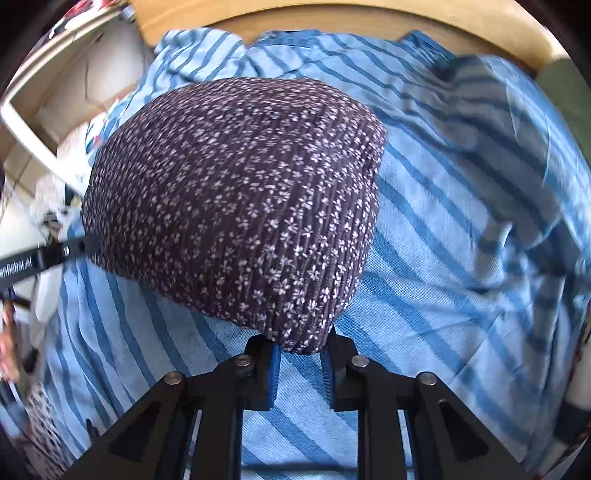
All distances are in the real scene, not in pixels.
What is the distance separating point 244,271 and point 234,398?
3.9 cm

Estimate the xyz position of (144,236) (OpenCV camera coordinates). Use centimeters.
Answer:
(-5.4, -0.7, 6.8)

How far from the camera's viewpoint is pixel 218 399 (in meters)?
0.055

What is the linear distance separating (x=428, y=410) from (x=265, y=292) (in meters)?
0.062

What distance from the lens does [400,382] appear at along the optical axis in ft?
0.202

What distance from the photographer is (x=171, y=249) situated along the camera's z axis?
66 millimetres

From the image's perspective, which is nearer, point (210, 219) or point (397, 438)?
point (397, 438)

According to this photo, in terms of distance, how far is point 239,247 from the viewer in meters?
0.064

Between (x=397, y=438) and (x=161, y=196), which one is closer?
(x=397, y=438)

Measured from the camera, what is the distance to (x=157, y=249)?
0.068 m

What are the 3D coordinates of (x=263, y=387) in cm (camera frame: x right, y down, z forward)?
(-1.0, 4.3, 6.4)

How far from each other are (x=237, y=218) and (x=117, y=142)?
7.6 cm

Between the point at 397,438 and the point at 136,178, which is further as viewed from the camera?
the point at 136,178

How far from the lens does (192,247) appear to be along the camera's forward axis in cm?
6.5

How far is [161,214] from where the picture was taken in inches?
2.56

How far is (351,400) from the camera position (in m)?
0.061

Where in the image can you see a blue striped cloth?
(462,222)
